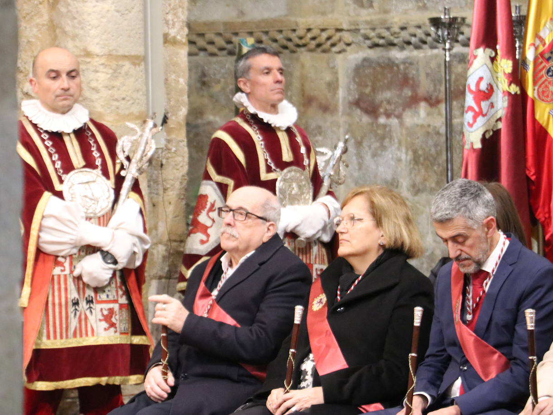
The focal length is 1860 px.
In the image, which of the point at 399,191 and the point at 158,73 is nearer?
the point at 158,73

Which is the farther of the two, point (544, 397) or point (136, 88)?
point (136, 88)

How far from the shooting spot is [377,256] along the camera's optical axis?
21.3 feet

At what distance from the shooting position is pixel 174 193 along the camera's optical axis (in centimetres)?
921

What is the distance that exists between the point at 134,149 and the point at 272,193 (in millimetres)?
700

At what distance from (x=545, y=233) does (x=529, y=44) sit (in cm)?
85

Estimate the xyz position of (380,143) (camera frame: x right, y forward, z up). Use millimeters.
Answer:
(654, 11746, 404)

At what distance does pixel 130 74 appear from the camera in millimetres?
8801

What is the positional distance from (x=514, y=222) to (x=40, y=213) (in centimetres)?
205

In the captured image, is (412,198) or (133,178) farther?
(412,198)

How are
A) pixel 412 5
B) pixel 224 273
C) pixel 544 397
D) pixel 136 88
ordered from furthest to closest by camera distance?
pixel 412 5 → pixel 136 88 → pixel 224 273 → pixel 544 397

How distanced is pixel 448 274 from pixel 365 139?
5668 mm

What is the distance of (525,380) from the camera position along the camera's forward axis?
220 inches

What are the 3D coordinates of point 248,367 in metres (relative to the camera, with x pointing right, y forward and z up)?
(-0.10, 6.69, -0.57)

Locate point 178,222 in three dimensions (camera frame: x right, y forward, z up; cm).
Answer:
(-49, 927, -8)

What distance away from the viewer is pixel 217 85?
12.0m

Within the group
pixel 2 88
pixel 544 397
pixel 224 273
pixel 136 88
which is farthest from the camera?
pixel 136 88

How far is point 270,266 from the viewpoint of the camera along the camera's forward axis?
22.4 ft

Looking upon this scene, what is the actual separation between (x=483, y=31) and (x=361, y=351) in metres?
2.70

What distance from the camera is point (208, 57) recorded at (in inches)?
475

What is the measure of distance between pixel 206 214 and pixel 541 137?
1552 mm

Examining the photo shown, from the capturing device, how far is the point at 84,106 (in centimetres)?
863

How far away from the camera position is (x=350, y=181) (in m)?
11.9
